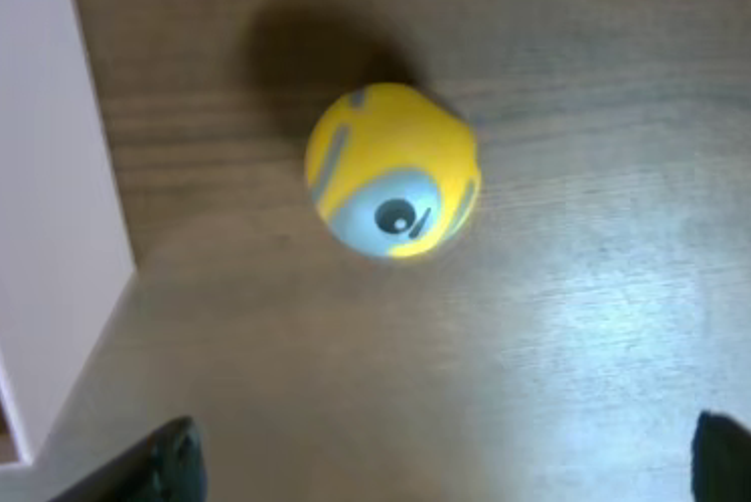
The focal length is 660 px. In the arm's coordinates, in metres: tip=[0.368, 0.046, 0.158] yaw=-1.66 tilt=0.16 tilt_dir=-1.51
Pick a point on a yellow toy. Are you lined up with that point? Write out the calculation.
Yellow toy: at (393, 174)
Going straight down, the gripper lands at: (374, 186)
Offset right in the image ≈ 0.006 m
Offset up in the image ≈ 0.004 m
Image right, in the arm's axes = (cos(yaw), sin(yaw)) = (cos(-1.66), sin(-1.66)) = (-0.089, -0.996)
Image up, in the arm's axes = (-sin(yaw), cos(yaw)) = (0.996, -0.089)
Move = offset right · image right + offset up · image up = 0.006 · (-0.089, -0.996) + 0.004 · (0.996, -0.089) = (0.003, -0.006) m
Target = tip + move = (0.368, 0.046) + (0.003, -0.006) = (0.371, 0.040) m
Distance to move = √(0.003² + (-0.006)²) = 0.007 m
Lined up (within 0.02 m)? 0.007 < 0.02, so yes
